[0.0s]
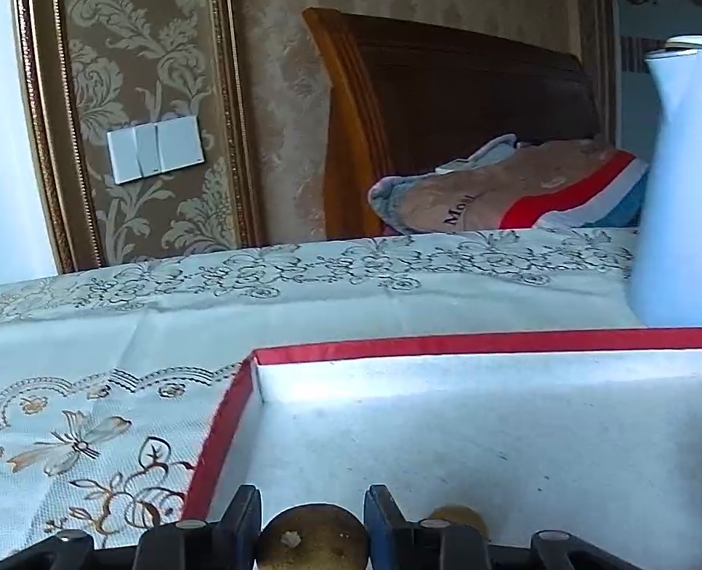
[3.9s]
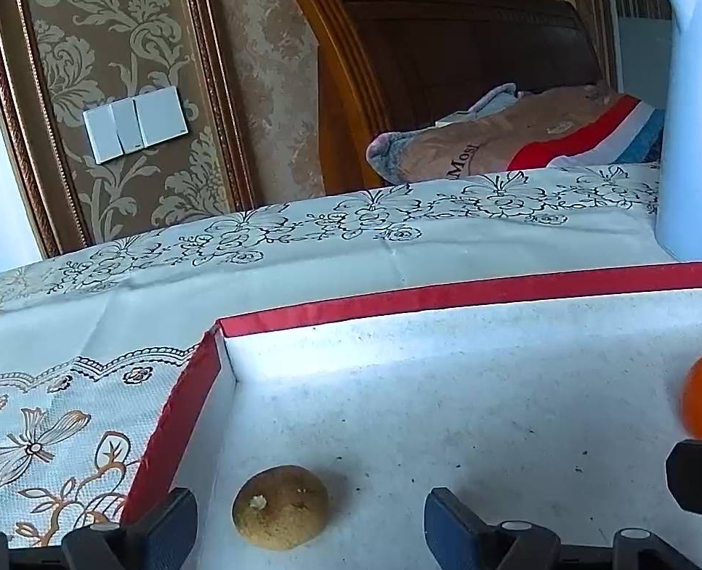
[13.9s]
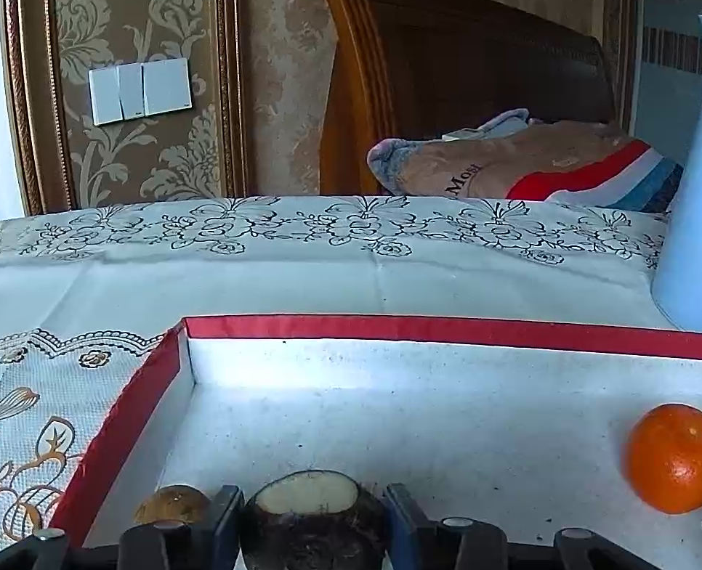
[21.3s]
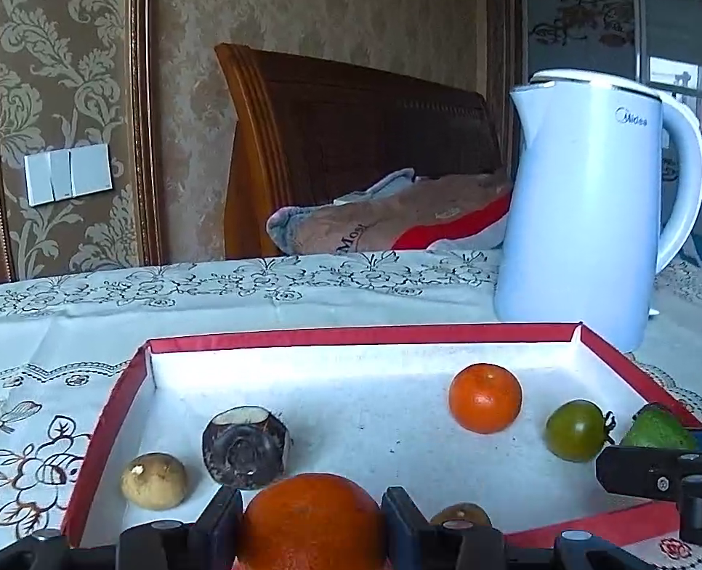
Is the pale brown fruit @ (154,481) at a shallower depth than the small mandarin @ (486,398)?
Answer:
Yes.
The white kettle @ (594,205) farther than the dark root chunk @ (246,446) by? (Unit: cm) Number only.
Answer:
17.5
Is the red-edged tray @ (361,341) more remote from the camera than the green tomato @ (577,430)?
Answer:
Yes.
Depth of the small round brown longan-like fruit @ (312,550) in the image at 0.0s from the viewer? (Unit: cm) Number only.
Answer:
12.3
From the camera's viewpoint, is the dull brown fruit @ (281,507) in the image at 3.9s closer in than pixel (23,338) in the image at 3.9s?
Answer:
Yes.
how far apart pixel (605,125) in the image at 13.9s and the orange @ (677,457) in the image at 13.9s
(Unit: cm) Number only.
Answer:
196.2
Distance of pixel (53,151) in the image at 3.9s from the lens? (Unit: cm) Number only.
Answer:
71.2
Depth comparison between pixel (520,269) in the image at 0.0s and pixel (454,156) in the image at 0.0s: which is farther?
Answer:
pixel (454,156) in the image at 0.0s
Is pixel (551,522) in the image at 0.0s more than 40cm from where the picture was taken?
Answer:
No.
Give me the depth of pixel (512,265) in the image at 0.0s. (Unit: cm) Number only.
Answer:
51.1
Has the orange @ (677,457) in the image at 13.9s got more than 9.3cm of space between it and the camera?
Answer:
Yes.
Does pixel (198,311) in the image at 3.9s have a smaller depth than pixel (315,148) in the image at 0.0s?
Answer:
Yes.
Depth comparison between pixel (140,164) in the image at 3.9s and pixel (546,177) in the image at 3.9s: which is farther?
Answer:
pixel (140,164) in the image at 3.9s
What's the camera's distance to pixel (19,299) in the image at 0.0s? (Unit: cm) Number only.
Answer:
51.0
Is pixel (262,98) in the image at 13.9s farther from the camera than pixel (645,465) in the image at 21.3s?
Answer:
Yes.
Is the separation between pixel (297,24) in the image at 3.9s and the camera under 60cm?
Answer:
No.
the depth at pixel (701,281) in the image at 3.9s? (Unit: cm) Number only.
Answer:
24.5
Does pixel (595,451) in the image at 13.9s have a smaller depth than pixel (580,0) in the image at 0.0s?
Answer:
Yes.
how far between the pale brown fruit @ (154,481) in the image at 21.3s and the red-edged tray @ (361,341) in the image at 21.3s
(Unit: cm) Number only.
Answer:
17.5
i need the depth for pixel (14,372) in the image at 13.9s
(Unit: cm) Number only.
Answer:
24.6
